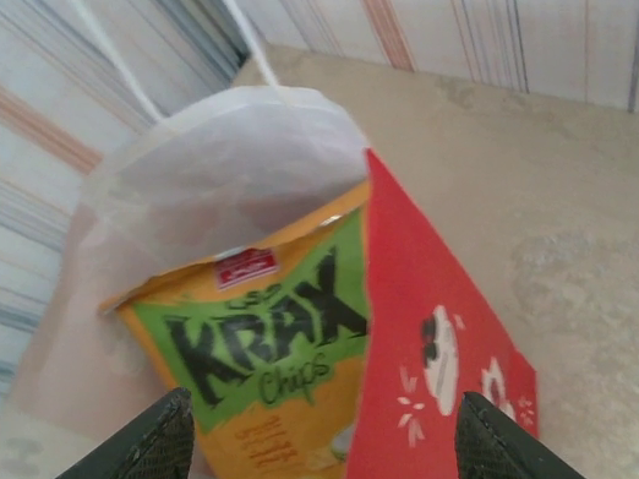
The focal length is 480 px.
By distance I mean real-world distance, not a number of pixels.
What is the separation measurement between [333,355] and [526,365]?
142mm

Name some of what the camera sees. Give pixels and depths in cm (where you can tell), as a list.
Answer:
- Krax chips packet (265, 366): 25.0 cm
- paper bag (228, 169)

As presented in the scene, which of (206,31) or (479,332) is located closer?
(479,332)

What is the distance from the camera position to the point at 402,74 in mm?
529

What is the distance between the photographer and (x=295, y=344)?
247 mm

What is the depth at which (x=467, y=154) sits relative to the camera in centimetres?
44.7

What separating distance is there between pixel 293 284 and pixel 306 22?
423mm

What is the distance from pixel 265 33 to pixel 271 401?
0.536 metres

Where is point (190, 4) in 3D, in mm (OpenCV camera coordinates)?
(-169, -307, 635)

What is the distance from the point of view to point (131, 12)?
60.4cm

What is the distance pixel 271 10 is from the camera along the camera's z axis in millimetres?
589

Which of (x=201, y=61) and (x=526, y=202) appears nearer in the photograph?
(x=526, y=202)

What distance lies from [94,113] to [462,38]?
453 millimetres

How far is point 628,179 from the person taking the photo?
1.217 feet

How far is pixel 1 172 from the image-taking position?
565 mm

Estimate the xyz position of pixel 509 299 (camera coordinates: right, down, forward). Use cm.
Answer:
(14.9, 4.7, 37.4)

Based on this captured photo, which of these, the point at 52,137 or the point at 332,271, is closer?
the point at 332,271

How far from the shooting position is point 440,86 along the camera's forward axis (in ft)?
1.629
